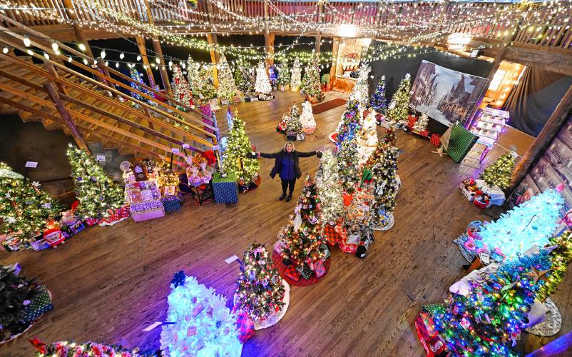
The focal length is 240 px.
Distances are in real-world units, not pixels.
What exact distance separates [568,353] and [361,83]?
9.43m

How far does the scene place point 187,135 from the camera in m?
6.39

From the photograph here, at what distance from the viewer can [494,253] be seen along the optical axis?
4.77 meters

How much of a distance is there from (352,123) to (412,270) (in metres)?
3.89

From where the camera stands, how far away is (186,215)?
20.0 feet

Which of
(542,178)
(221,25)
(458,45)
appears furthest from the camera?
(221,25)

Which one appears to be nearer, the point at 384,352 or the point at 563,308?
the point at 384,352

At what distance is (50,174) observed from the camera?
232 inches

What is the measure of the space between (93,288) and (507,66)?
50.8ft

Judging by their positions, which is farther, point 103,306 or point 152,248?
point 152,248

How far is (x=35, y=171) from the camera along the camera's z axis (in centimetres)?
573

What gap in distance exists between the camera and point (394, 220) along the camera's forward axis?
6.16m

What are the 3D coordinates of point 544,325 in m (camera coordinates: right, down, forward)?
(4.43, 2.53, 4.16)

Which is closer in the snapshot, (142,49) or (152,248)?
(152,248)

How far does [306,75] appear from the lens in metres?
12.3

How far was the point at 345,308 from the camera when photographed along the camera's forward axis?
4.32 metres

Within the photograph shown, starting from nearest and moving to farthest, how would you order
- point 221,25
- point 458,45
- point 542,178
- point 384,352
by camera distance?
point 384,352
point 542,178
point 458,45
point 221,25

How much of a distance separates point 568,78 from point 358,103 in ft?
28.1

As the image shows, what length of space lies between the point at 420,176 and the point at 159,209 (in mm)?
7754

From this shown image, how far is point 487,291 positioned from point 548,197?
8.01ft

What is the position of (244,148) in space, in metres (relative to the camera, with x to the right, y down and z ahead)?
(-1.10, -0.78, 6.40)

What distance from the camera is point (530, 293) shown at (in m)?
2.86

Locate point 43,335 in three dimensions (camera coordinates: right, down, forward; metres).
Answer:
(-3.87, 2.51, 3.87)
